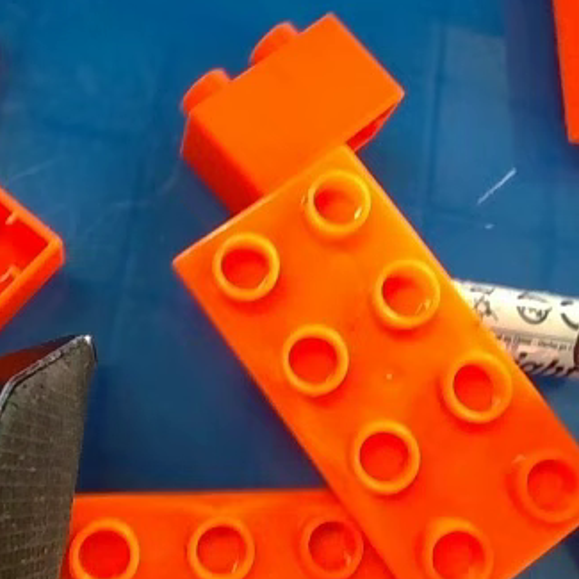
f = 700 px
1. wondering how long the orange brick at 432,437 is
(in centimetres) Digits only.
6
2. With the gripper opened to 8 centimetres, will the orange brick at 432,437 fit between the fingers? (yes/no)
yes
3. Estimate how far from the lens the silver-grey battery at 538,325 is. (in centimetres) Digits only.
12
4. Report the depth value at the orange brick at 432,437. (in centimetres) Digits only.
10
